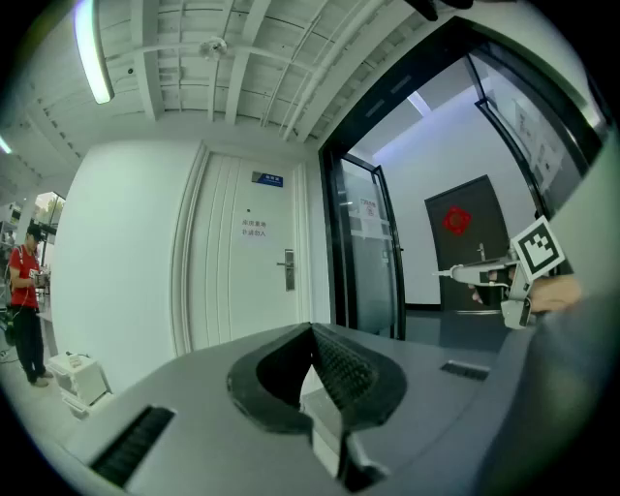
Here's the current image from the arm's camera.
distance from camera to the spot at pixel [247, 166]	1.22m.
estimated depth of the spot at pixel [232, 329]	0.87m.
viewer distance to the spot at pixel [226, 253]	0.98m.
